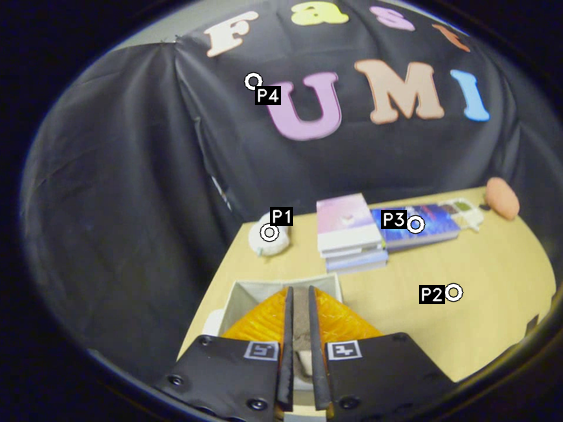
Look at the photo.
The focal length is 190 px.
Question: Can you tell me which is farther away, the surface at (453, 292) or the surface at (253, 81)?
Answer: the surface at (253, 81)

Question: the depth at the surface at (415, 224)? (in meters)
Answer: 0.443 meters

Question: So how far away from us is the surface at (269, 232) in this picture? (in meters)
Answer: 0.580 meters

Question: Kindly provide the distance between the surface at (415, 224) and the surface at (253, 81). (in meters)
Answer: 0.827 meters

